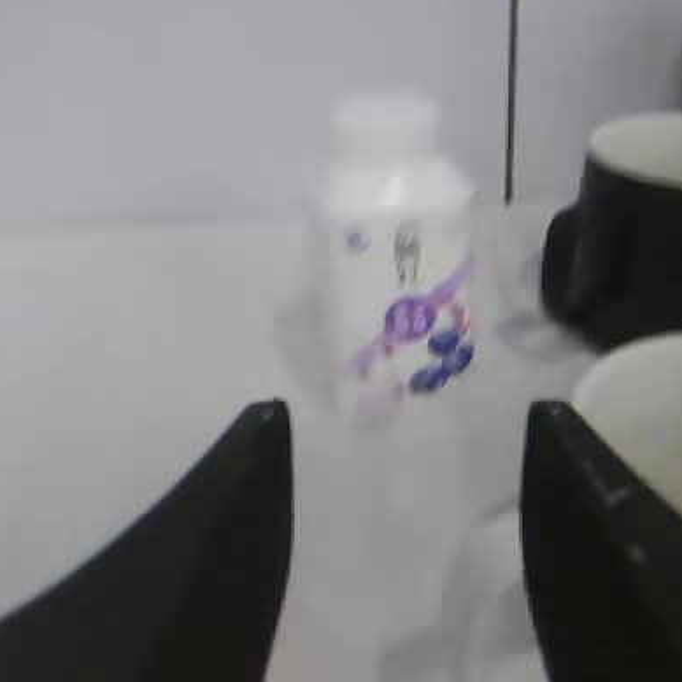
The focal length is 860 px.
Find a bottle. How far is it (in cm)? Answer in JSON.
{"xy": [395, 200], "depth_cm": 29.1}
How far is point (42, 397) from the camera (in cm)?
35.1
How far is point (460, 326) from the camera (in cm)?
31.7
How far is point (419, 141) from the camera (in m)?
0.295
